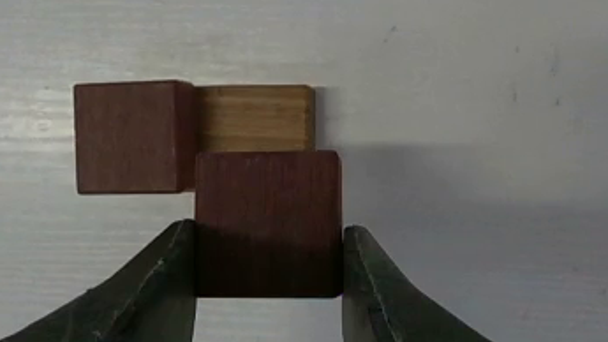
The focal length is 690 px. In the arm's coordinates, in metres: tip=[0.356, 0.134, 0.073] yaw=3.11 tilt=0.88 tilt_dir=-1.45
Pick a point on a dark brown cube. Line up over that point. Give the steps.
Dark brown cube: at (266, 207)
Going straight down, the gripper lands at: (268, 242)
Offset right in the picture ≈ 0.001 m
Offset up in the picture ≈ 0.008 m
Picture right, in the arm's axes = (cos(yaw), sin(yaw)) = (cos(3.11), sin(3.11)) = (-1.000, 0.032)
Picture up, in the arm's axes = (-sin(yaw), cos(yaw)) = (-0.032, -1.000)
Move = offset right · picture right + offset up · picture up = 0.001 · (-1.000, 0.032) + 0.008 · (-0.032, -1.000) = (-0.001, -0.008) m
Goal = tip + move = (0.356, 0.134) + (-0.001, -0.008) = (0.355, 0.126) m
Length of the move = √((-0.001)² + (-0.008)²) = 0.008 m
Lined up to begin with (within 0.02 m)? 0.008 < 0.02, so yes
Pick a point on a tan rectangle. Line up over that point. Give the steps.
Tan rectangle: at (242, 118)
Going straight down, the gripper lands at: (268, 242)
Offset right in the picture ≈ -0.017 m
Offset up in the picture ≈ 0.028 m
Picture right, in the arm's axes = (cos(yaw), sin(yaw)) = (cos(3.11), sin(3.11)) = (-1.000, 0.032)
Picture up, in the arm's axes = (-sin(yaw), cos(yaw)) = (-0.032, -1.000)
Move = offset right · picture right + offset up · picture up = -0.017 · (-1.000, 0.032) + 0.028 · (-0.032, -1.000) = (0.016, -0.029) m
Goal = tip + move = (0.356, 0.134) + (0.016, -0.029) = (0.372, 0.105) m
Length of the move = √(0.016² + (-0.029)²) = 0.033 m
Lined up to begin with (within 0.02 m)? 0.033 ≥ 0.02, so no
